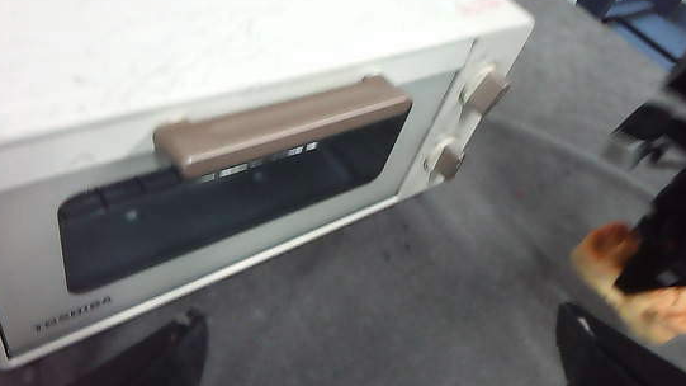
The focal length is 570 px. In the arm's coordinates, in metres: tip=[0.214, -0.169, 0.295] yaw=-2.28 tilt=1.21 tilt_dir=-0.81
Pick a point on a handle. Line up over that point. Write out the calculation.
Handle: pixel (287, 125)
Spot straight below the gripper: below the image
Gap right in the image: about -0.030 m
Gap up in the image: about 0.152 m
Image right, in the arm's axes = (cos(yaw), sin(yaw)) = (cos(-2.28), sin(-2.28)) = (-0.651, -0.759)
Image up, in the arm's axes = (-sin(yaw), cos(yaw)) = (0.759, -0.651)
Move = gap right * image right + gap up * image up = -0.030 * (-0.651, -0.759) + 0.152 * (0.759, -0.651) = (0.135, -0.076) m
New position = tip + move = (0.214, -0.169) + (0.135, -0.076) = (0.349, -0.245) m
Distance to move = sqrt(0.135^2 + (-0.076)^2) = 0.155 m
Lined up already (within 0.02 m)? 0.155 >= 0.02, so no
